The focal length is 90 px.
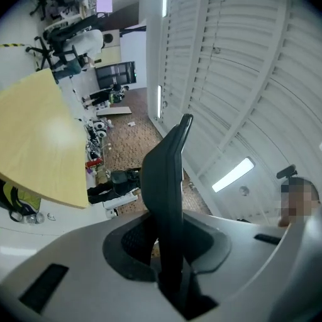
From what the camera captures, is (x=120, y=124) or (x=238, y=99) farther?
(x=120, y=124)

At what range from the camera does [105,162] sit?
9.664ft

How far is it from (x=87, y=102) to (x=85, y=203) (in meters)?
3.477

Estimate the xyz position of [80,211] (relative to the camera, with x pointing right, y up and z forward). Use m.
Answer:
(-1.221, -0.771, 1.093)

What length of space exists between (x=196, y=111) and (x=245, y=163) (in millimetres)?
1762

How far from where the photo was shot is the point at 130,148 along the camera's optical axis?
3341 millimetres

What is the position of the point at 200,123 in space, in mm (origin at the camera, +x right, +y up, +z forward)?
(1019, 976, 2267)

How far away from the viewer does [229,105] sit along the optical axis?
4.536 ft

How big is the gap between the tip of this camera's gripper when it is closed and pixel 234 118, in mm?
2048

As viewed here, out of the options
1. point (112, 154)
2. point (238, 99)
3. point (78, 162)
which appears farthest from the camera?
point (112, 154)

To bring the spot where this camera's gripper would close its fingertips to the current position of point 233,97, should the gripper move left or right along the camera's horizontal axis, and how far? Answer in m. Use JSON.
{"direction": "right", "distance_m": 1.271}

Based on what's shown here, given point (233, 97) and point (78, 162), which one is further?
point (233, 97)

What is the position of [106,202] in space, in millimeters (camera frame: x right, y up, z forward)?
(-1295, -970, 1957)

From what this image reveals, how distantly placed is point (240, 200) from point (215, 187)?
73.2 centimetres

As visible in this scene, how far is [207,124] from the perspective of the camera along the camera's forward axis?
208.0 centimetres

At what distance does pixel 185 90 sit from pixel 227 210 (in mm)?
3350

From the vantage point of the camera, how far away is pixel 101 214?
5.475ft

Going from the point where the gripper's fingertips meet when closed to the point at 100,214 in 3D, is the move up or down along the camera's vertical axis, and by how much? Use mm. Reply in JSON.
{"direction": "down", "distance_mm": 1061}

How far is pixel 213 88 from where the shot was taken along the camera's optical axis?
4.976ft

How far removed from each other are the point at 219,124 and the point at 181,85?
158.8 centimetres

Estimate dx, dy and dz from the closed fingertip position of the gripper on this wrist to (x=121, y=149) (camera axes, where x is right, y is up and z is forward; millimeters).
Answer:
(-1431, 475, 3172)

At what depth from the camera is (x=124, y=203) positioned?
2.188 meters

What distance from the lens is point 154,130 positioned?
12.786 ft

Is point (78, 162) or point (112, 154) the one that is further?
point (112, 154)

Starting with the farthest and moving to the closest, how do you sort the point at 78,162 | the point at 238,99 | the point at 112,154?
the point at 112,154 > the point at 238,99 > the point at 78,162

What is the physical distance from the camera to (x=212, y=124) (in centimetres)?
192.5

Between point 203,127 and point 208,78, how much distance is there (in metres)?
1.134
